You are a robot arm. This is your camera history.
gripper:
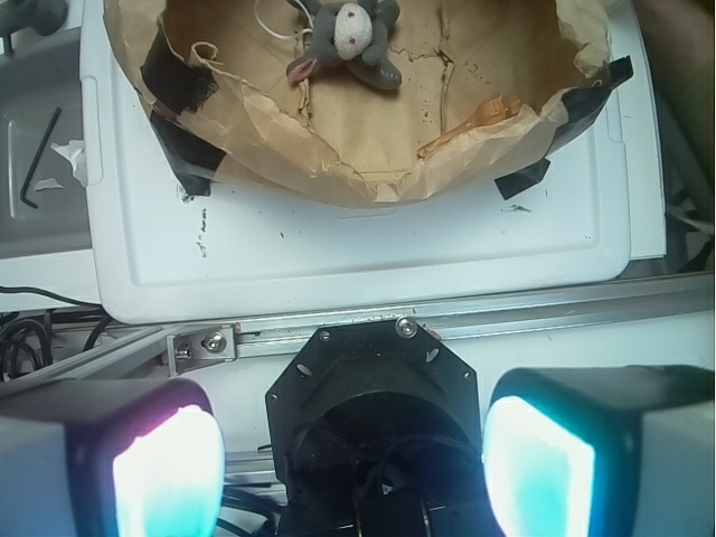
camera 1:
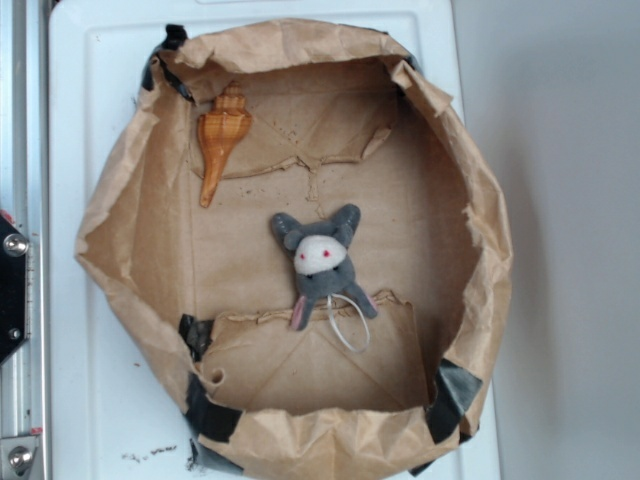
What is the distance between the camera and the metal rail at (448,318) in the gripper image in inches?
11.1 inches
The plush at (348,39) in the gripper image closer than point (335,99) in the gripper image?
Yes
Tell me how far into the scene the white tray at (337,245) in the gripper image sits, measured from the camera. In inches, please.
11.3 inches
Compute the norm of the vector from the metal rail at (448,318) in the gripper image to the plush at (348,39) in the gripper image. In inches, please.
8.3 inches
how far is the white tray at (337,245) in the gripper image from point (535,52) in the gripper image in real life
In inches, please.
8.4 inches
